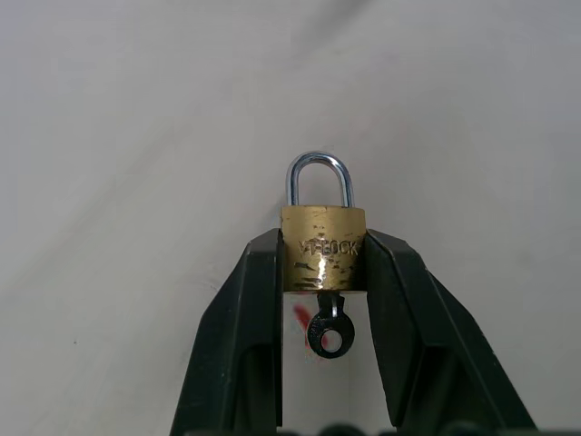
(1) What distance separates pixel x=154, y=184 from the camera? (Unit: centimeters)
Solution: Somewhere near 13 centimeters.
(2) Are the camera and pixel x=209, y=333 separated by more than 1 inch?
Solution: yes
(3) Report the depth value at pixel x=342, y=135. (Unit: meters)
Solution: Around 0.13 meters.
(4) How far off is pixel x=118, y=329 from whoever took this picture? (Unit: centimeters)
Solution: Close to 11 centimeters.
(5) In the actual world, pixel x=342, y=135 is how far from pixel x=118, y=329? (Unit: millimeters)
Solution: About 100 millimeters apart.
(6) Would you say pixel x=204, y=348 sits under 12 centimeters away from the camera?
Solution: yes
